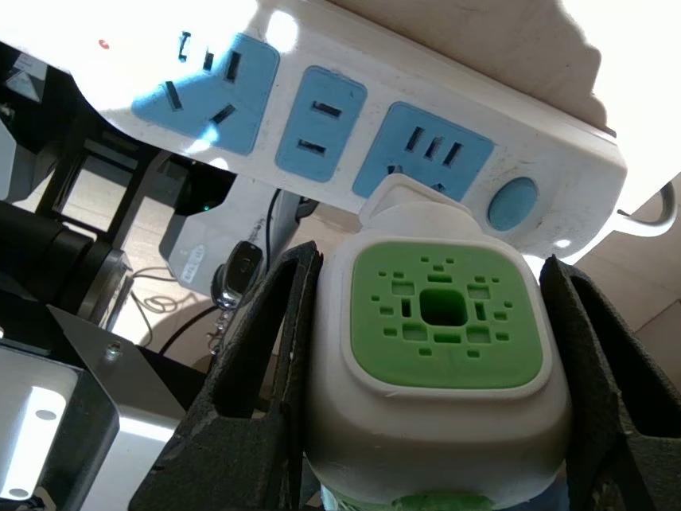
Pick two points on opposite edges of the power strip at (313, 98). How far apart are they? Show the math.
Real span ≈ 16.5 cm
Opposite edges: (103, 28), (616, 200)
Span in the image = sqrt((616 - 103)^2 + (200 - 28)^2) = 541 px
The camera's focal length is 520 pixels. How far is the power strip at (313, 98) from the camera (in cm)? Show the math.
Depth = focal length * real span / span in the image = 520 * 16.5 / 541 = 15.9 cm
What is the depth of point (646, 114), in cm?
17.9
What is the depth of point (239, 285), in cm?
40.3
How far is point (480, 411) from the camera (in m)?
0.089
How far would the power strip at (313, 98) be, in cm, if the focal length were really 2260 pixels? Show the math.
Depth = focal length * real span / span in the image = 2260 * 16.5 / 541 = 68.9 cm
